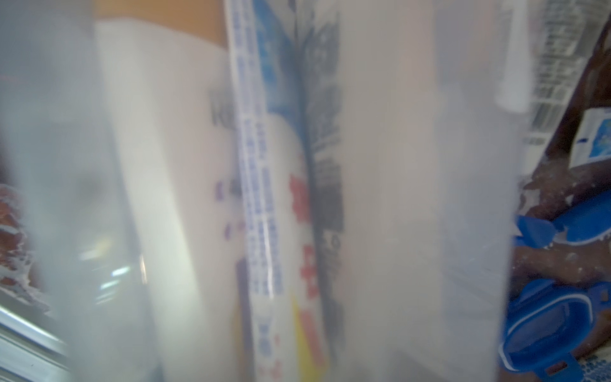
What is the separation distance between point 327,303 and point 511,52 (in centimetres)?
10.9

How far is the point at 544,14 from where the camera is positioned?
76 mm

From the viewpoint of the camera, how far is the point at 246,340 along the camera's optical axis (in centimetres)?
6.3

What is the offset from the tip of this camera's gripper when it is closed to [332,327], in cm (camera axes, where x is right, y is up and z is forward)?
(1.1, 0.6, -2.0)

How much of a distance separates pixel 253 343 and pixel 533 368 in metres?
0.27

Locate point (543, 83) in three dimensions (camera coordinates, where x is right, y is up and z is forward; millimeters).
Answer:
(92, 38, 80)

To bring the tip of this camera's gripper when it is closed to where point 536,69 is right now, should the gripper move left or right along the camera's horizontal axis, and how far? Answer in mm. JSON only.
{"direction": "right", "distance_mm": 88}

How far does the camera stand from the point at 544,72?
0.08 metres

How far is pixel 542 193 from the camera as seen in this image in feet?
0.42

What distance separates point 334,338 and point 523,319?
0.606 feet

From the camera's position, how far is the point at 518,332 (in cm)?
17.3

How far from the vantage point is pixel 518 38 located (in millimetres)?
77

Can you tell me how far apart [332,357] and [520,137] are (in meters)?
0.11

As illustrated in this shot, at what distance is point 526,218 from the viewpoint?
12.3cm

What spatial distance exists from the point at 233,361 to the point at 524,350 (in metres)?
0.26

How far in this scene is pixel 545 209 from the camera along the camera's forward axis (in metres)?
0.13

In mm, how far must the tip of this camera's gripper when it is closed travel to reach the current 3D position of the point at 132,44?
105

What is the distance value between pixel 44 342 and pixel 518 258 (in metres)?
0.30

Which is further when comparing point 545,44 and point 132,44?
point 545,44

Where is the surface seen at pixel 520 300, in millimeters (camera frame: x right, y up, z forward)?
(163, -74, 157)

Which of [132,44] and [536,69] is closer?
[132,44]

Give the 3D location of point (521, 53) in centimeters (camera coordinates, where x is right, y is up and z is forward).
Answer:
(8.1, 4.7, 7.7)

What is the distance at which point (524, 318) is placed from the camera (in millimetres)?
160
